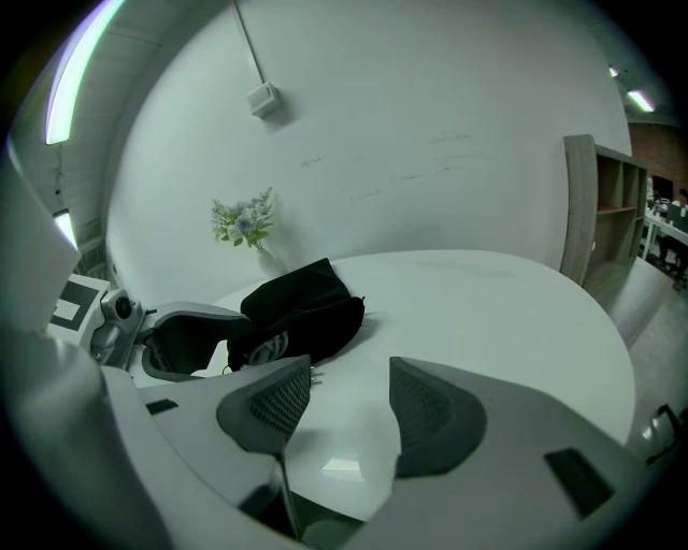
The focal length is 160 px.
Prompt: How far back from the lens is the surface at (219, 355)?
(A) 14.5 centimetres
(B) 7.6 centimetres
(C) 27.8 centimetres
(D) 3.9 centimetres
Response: C

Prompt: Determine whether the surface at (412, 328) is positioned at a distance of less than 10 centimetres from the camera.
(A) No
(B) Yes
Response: A

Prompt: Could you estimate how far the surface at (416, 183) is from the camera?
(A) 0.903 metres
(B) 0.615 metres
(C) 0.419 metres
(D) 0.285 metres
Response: C

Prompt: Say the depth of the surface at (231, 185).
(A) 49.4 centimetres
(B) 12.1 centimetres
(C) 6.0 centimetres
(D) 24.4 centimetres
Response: A

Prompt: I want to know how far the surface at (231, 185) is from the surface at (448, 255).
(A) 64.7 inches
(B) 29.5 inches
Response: B

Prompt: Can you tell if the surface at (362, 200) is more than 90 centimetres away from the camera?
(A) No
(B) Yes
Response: A

